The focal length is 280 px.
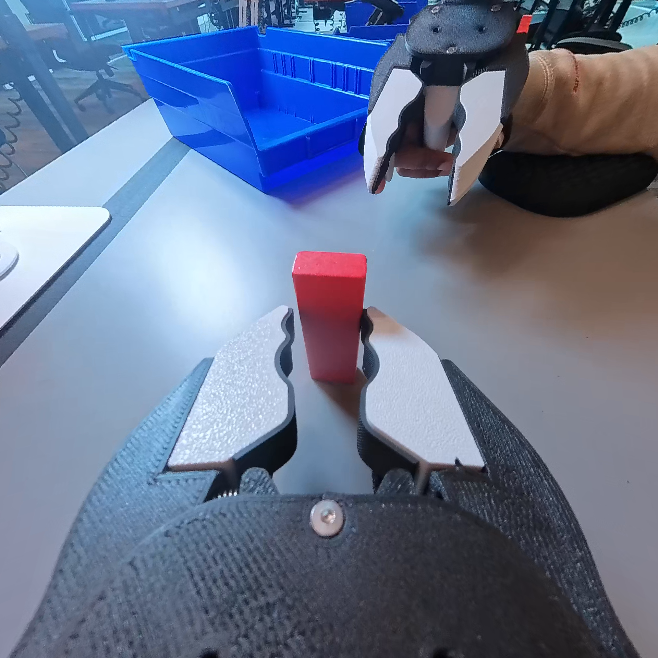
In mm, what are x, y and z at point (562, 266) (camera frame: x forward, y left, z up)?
(235, -199, 54)

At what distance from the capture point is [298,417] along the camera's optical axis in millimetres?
165

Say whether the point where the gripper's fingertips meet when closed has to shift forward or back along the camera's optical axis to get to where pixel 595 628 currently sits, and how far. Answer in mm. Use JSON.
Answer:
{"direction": "back", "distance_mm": 103}

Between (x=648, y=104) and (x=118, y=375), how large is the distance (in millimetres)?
520

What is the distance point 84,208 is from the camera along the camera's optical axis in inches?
12.22

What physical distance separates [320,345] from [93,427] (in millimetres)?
147

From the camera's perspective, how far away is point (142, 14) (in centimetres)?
218.5

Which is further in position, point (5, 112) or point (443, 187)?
point (5, 112)

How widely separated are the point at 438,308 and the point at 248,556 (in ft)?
0.658

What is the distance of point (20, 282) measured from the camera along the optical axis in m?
0.238

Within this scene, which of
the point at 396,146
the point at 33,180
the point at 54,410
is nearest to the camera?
the point at 54,410

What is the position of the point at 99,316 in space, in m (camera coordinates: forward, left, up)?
(0.218, 0.181, 0.010)

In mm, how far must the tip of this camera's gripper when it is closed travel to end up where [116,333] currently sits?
172

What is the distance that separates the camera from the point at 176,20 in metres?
2.338

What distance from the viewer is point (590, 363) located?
179 mm

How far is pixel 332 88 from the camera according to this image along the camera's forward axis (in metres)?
0.394

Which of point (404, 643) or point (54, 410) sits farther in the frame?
point (54, 410)

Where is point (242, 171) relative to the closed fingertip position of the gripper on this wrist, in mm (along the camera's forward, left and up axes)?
(186, 104, 179)

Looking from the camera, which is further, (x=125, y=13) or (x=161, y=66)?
(x=125, y=13)

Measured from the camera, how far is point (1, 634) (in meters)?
0.114

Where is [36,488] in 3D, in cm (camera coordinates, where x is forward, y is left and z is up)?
(14.6, 15.5, -8.4)

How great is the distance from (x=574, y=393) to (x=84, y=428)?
295 millimetres

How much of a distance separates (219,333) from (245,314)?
24 millimetres

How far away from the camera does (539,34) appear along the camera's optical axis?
238.2 cm

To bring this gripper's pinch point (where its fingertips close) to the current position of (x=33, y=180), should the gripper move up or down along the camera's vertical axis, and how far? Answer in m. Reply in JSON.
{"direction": "up", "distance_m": 0.187}

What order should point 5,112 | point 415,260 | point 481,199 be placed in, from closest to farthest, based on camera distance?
point 415,260 → point 481,199 → point 5,112

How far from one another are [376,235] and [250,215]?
0.139 metres
